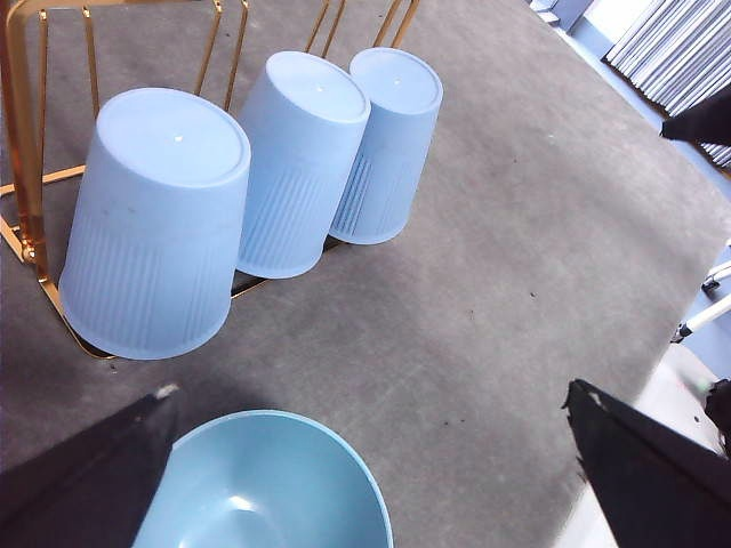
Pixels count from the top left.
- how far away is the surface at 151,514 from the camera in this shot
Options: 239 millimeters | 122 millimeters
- 239 millimeters
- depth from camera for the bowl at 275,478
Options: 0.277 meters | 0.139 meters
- 0.277 meters
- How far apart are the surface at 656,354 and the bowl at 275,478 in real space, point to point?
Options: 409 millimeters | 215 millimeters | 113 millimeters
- 409 millimeters
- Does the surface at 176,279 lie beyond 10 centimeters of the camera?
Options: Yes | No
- Yes
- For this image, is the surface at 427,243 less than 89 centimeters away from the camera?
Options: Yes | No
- Yes
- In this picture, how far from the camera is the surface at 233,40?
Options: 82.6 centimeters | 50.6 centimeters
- 50.6 centimeters
